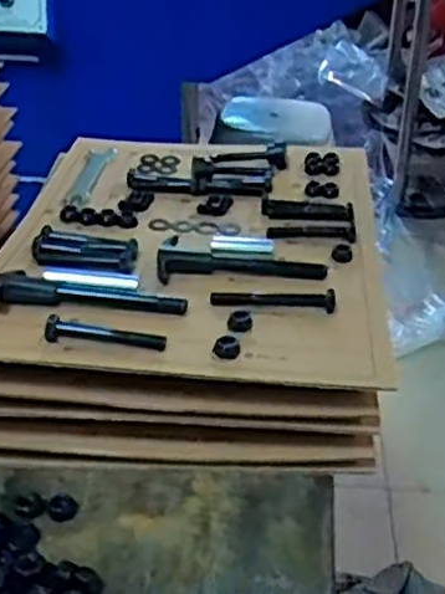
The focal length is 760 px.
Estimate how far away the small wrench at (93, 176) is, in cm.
70.2
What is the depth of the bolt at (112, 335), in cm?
48.3
